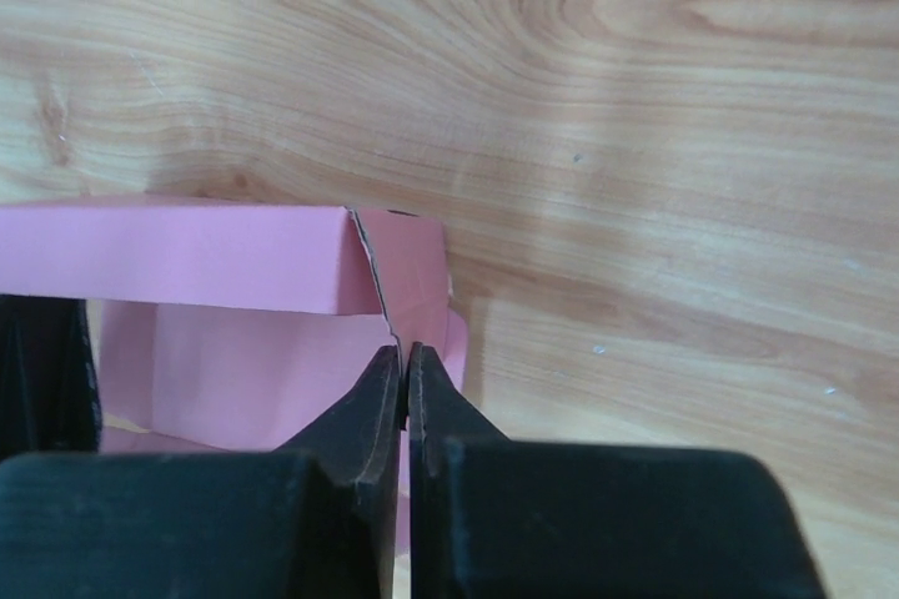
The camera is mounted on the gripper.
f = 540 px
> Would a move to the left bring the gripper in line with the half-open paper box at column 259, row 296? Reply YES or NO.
YES
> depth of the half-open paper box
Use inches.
The half-open paper box appears at a camera distance of 4.8 inches.
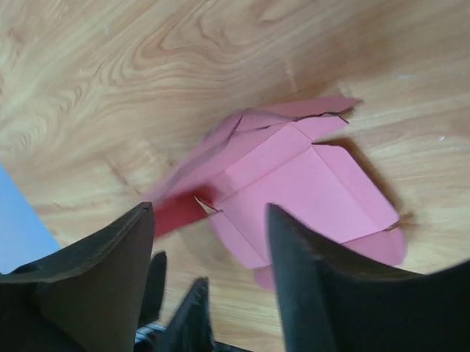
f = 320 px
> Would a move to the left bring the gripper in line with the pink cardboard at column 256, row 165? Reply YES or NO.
NO
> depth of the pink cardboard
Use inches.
The pink cardboard appears at a camera distance of 9.8 inches.
